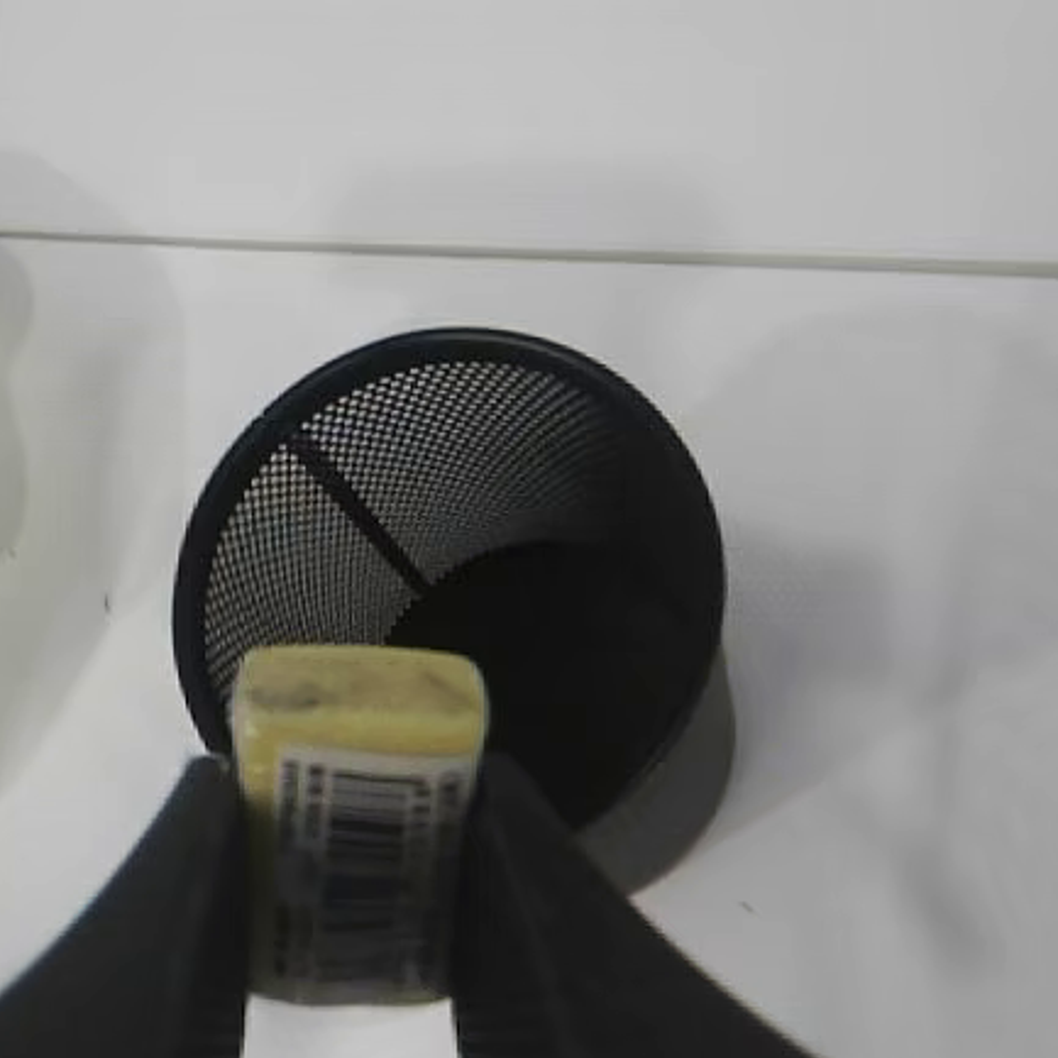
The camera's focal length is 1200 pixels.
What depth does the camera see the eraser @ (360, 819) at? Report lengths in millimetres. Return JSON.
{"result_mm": 104}
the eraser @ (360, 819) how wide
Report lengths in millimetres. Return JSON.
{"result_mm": 18}
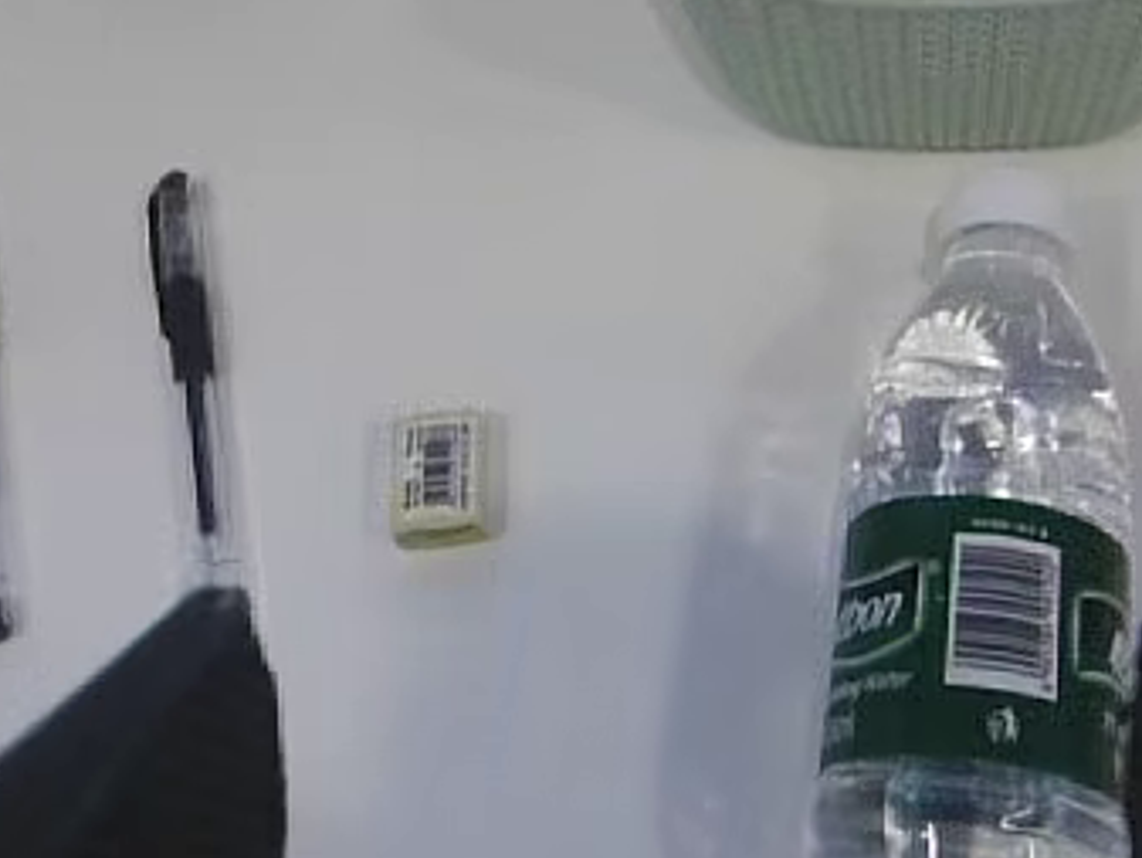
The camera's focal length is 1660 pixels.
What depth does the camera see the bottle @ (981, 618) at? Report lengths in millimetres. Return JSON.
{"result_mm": 319}
